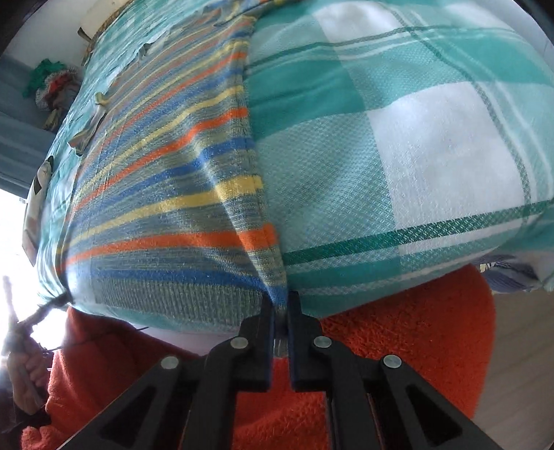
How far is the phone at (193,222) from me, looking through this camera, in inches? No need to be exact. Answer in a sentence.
I can't spot any phone.
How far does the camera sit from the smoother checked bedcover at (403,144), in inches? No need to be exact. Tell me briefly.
Maybe 4 inches.
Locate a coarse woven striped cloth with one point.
(174,180)
